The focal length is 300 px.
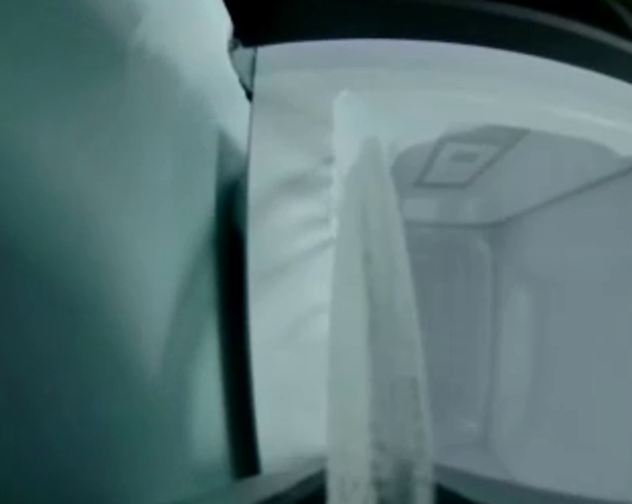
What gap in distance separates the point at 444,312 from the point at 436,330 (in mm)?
25

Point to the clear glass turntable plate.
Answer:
[369,300]

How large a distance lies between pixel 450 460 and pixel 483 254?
0.902 feet

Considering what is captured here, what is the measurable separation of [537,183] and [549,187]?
0.034 feet

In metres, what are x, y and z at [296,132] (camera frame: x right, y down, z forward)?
(-0.007, -0.041, 0.106)

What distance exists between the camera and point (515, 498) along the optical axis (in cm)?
4.9

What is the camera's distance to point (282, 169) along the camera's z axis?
10.5cm

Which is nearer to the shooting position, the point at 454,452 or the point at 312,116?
the point at 312,116

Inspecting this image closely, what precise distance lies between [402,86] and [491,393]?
0.378 meters

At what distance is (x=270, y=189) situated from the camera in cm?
10.4

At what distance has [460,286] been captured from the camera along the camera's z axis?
0.351m

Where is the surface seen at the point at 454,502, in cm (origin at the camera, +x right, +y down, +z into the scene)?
(3.4, 6.2, 5.5)

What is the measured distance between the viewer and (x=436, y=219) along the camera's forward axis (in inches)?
13.56

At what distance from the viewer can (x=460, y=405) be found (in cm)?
33.3

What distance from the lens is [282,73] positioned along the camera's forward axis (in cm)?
10.5

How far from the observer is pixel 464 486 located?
60 millimetres
